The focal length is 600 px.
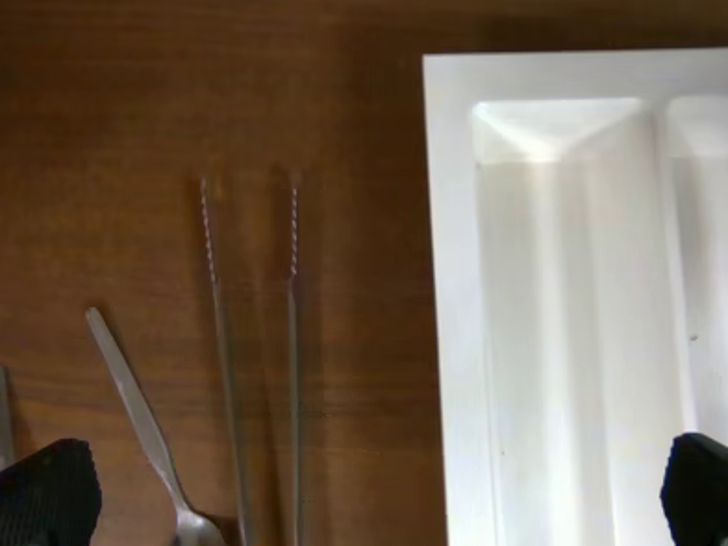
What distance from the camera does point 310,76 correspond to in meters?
0.284

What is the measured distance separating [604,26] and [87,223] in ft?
0.862

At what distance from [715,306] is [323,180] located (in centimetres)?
19.1

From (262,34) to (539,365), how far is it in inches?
7.98

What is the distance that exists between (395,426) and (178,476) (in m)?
0.097

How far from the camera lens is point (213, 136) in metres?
0.282

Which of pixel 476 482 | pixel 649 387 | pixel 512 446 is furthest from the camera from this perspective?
pixel 512 446

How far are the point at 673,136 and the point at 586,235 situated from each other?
0.188 ft

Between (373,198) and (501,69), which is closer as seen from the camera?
(501,69)

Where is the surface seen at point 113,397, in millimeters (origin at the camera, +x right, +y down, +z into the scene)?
(-111, 55, 271)

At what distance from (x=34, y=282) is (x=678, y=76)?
0.949 ft

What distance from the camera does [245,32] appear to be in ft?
0.942

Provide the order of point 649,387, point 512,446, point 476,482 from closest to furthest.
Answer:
1. point 476,482
2. point 649,387
3. point 512,446

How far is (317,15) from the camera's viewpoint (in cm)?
28.7

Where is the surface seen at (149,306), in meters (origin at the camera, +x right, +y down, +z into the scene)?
(-0.097, 0.015, 0.275)

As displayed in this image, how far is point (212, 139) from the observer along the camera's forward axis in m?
0.282

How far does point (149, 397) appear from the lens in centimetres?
27.1

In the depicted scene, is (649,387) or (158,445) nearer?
(649,387)

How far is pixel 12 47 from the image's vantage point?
28.8cm

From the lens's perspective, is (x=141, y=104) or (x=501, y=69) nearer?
(x=501, y=69)

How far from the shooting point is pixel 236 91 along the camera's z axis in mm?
284

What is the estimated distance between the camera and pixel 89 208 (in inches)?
11.00

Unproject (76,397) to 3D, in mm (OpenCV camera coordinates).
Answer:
(-127, 55, 271)
